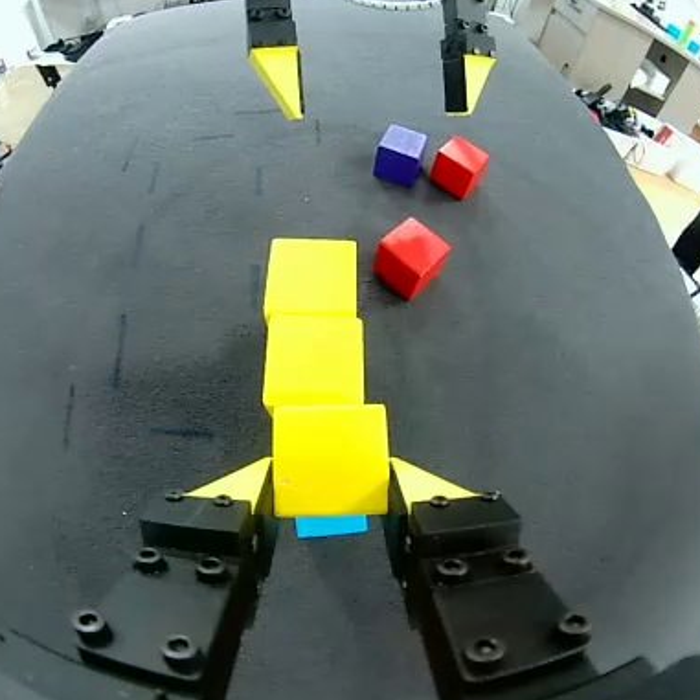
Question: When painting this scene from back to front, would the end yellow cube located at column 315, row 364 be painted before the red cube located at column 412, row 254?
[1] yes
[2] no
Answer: 2

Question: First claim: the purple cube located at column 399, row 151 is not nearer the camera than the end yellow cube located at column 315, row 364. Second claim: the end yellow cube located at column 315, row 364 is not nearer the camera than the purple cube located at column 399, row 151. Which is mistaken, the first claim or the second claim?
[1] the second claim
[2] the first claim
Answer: 1

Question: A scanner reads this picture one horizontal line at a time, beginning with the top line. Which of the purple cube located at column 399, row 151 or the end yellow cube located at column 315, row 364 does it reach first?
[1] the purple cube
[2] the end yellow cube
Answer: 1

